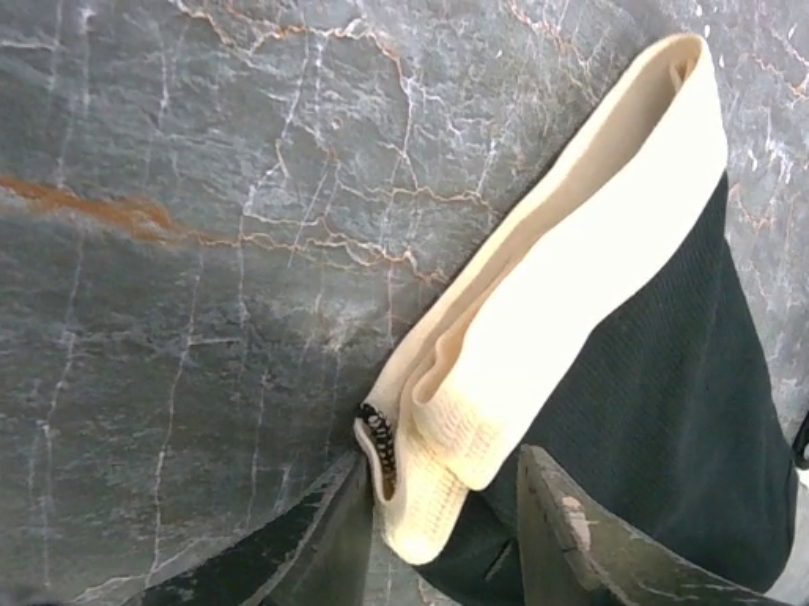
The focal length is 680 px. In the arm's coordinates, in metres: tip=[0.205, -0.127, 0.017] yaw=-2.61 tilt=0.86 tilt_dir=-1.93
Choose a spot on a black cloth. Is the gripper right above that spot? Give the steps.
Black cloth: at (658, 428)
Spot straight below the gripper: (440, 464)
Offset right in the image ≈ 0.091 m
Offset up in the image ≈ -0.022 m (as if seen from straight overhead; perspective puts the point's pixel above the landing spot)
Image right, in the arm's axes = (cos(yaw), sin(yaw)) = (cos(-2.61), sin(-2.61)) = (-0.862, -0.507)
Image up, in the arm's axes = (-sin(yaw), cos(yaw)) = (0.507, -0.862)
Move = offset right * image right + offset up * image up = 0.091 * (-0.862, -0.507) + (-0.022) * (0.507, -0.862) = (-0.090, -0.027) m
New position = tip + move = (0.205, -0.127) + (-0.090, -0.027) = (0.115, -0.154) m
Length of the move = sqrt((-0.090)^2 + (-0.027)^2) = 0.094 m
Lined up (within 0.02 m)? 0.094 >= 0.02, so no
